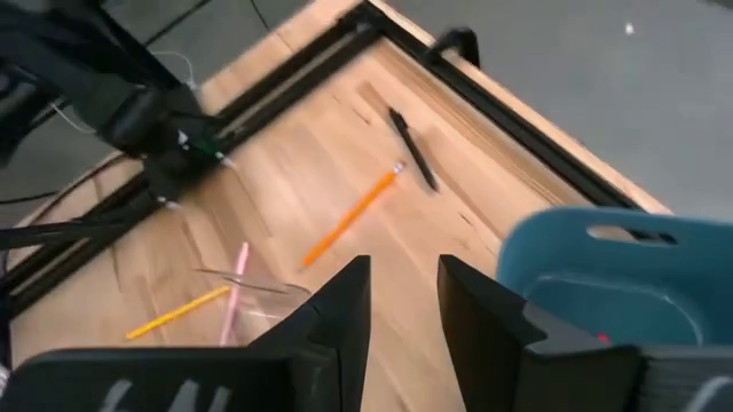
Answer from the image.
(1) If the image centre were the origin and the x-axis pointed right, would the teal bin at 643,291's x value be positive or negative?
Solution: positive
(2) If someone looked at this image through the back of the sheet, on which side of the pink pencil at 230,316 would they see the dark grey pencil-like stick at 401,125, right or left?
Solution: left
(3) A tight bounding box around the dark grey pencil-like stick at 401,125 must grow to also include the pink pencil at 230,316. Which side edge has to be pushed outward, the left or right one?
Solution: left
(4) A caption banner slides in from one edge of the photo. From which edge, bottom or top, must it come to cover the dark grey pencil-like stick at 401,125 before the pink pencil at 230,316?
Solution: top
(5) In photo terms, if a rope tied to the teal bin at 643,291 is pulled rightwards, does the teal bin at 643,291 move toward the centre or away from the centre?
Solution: away from the centre
